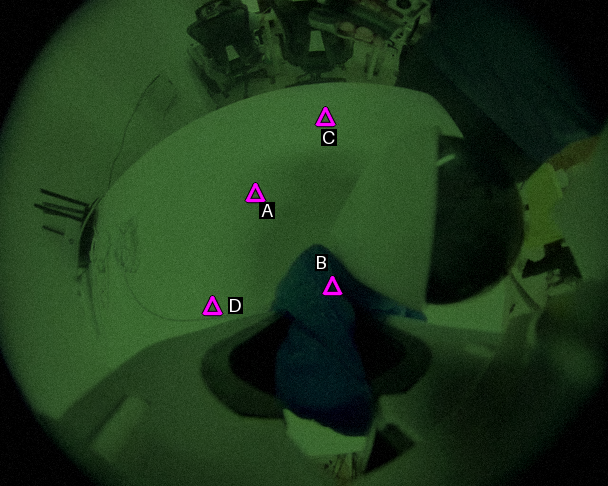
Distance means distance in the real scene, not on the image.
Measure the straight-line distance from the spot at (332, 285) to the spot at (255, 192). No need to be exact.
121 millimetres.
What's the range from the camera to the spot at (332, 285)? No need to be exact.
97 millimetres.
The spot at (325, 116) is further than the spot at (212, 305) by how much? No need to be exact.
20 millimetres.
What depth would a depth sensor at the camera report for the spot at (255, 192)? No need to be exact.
144 millimetres.
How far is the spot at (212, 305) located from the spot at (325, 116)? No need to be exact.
266 millimetres.
